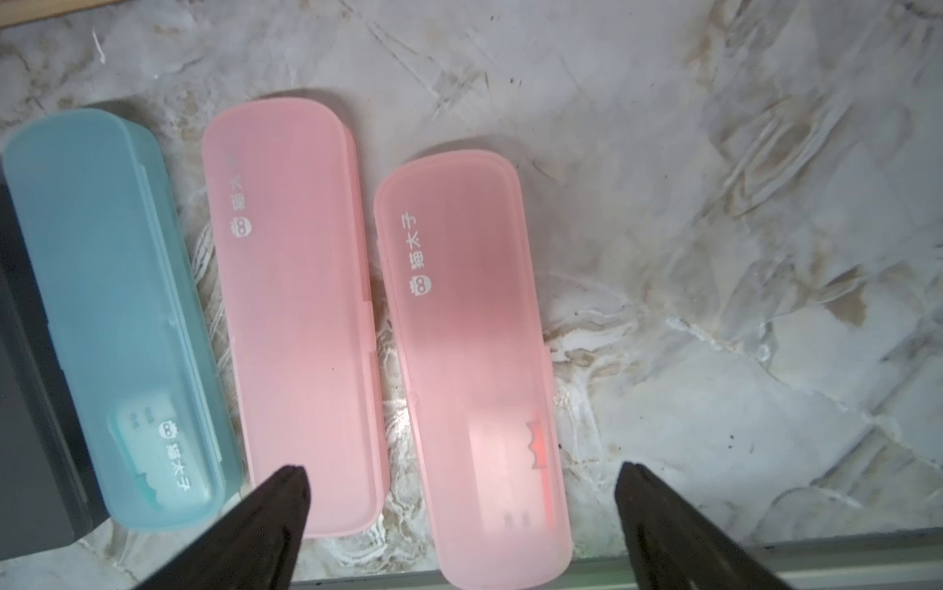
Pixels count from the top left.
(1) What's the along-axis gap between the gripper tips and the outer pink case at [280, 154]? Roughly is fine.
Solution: 12 cm.
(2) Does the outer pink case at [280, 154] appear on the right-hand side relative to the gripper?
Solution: No.
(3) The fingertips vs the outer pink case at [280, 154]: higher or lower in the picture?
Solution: Lower.
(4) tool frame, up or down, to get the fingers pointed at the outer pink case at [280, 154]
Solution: Up.
